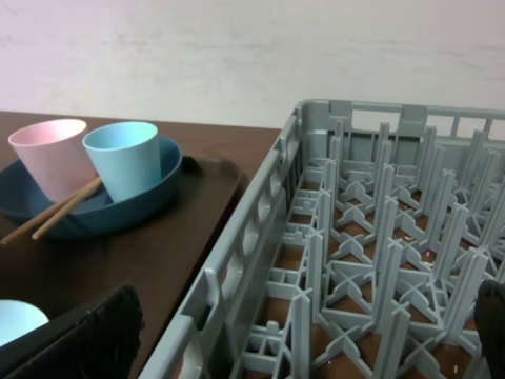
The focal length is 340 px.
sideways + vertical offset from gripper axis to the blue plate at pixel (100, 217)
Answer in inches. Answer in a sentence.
To line the gripper up with the blue plate at pixel (100, 217) in its own frame, it should move 7.9 in to the left and 3.7 in down.
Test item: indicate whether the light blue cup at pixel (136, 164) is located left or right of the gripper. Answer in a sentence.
Relative to the gripper, the light blue cup at pixel (136, 164) is on the left.
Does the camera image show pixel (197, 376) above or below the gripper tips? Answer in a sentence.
In the camera image, pixel (197, 376) is below the gripper tips.
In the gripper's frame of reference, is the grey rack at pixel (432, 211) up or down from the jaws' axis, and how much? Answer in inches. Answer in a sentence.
The TCP, moving up or down in the tool frame to center on the grey rack at pixel (432, 211), needs to go 3.6 in down.
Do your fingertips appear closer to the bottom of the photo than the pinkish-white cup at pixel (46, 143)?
Yes.
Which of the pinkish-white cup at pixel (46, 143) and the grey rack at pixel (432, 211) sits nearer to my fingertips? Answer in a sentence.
Between the pinkish-white cup at pixel (46, 143) and the grey rack at pixel (432, 211), the closer to the fingers is the grey rack.
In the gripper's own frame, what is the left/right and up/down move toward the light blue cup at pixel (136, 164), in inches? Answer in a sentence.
The alignment correction needed for the light blue cup at pixel (136, 164) in the gripper frame is 6.9 in to the left and 2.2 in down.
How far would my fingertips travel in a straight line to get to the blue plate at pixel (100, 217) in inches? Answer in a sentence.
The distance separating the blue plate at pixel (100, 217) from the fingertips is 12.3 in.
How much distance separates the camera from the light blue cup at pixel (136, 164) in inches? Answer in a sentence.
The image puts the light blue cup at pixel (136, 164) at a depth of 14.1 in.
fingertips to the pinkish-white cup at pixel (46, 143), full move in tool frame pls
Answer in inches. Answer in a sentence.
Measured from the fingertips in the tool frame, the pinkish-white cup at pixel (46, 143) lies 10.4 in to the left, 1.3 in down and 10.4 in forward.
